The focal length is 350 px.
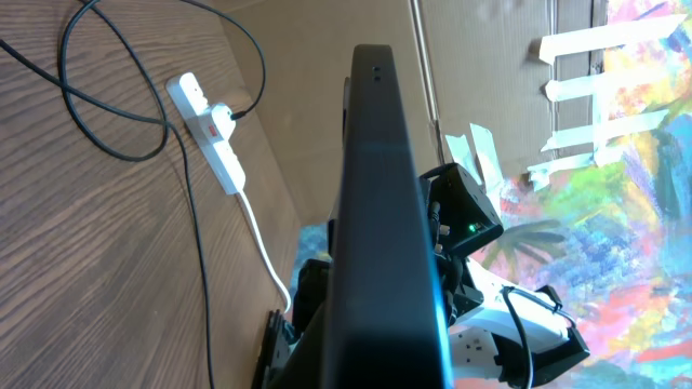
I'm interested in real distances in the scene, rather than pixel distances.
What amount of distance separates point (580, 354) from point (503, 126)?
24.87 inches

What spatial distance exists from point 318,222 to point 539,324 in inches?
27.68

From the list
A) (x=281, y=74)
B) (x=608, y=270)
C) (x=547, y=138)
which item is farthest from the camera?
(x=608, y=270)

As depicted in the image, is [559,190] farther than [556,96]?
Yes

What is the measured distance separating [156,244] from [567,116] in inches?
38.66

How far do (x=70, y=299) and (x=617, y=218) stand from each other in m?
1.31

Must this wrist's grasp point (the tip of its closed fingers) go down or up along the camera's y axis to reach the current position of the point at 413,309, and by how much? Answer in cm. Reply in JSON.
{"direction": "up", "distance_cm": 1.8}

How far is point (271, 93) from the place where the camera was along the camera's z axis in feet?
2.88

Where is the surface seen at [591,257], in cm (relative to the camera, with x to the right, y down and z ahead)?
(79.3, 20.3, 112.8)

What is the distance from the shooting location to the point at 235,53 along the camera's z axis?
2.737ft

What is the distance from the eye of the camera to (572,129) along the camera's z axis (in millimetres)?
929

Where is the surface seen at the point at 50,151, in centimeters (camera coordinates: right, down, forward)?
(-25.6, -3.8, 30.0)

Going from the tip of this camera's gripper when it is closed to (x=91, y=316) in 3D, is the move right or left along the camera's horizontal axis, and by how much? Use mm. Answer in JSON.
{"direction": "left", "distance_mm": 219}

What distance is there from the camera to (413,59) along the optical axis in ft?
2.77

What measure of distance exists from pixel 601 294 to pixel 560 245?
0.29 meters

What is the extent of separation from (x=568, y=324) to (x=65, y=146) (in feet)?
1.95

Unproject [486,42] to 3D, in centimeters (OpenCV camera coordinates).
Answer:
(33.0, -36.2, 82.8)

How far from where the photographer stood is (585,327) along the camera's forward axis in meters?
1.27

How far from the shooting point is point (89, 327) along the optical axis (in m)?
0.29

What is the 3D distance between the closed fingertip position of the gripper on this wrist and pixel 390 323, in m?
0.05

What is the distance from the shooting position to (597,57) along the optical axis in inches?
33.41

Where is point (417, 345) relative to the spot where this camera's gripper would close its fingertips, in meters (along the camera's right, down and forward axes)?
(0.010, -0.014, -0.049)

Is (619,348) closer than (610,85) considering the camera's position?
No

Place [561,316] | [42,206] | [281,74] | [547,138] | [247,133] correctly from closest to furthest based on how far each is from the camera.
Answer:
[42,206]
[561,316]
[247,133]
[281,74]
[547,138]

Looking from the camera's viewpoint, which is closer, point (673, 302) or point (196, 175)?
point (196, 175)

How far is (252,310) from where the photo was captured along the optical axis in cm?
59.7

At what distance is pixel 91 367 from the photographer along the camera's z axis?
0.29 meters
